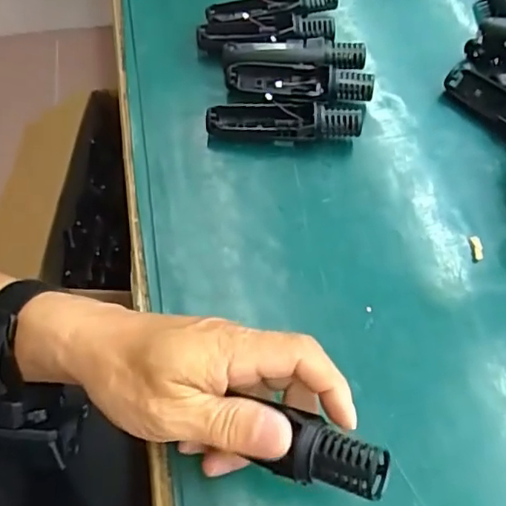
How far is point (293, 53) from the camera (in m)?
0.481
